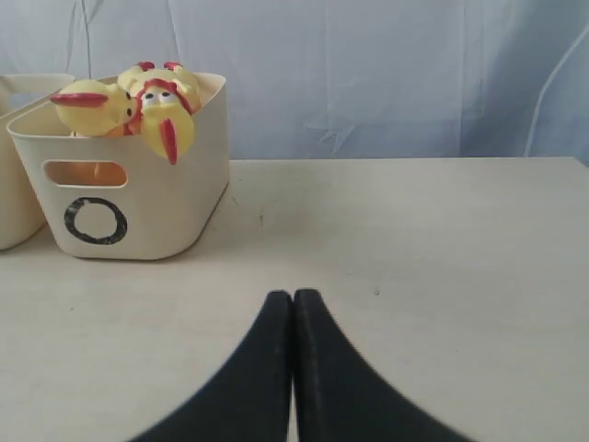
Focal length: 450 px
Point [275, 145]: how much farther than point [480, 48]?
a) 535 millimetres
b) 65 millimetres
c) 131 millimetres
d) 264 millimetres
c
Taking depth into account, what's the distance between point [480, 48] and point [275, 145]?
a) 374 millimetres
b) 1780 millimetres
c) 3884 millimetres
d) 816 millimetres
a
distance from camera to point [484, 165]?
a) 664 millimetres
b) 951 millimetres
a
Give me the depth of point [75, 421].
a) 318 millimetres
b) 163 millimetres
a
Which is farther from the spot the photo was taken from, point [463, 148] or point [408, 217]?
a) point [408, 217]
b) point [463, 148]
b
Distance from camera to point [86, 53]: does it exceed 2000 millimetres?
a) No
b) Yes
a
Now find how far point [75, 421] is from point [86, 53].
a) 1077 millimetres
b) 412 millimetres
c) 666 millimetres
c
